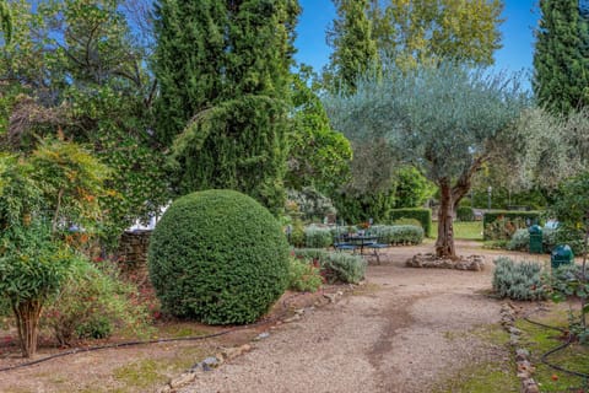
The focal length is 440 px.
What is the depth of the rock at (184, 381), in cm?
349.5
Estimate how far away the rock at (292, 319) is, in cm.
556.1
